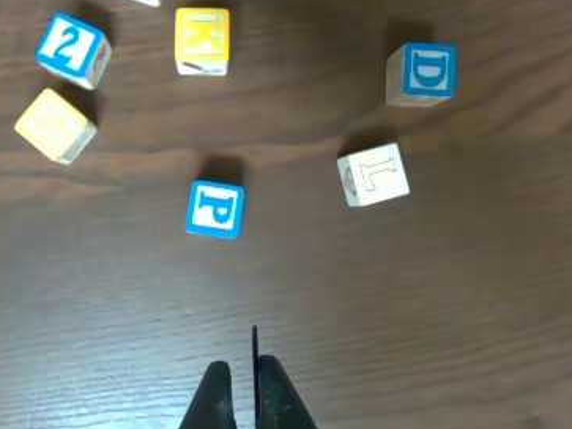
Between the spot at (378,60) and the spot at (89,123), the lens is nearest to the spot at (89,123).
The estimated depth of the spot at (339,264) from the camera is 0.330 m.
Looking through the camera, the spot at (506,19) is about 0.348 m away.
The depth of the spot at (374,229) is 0.334 m.
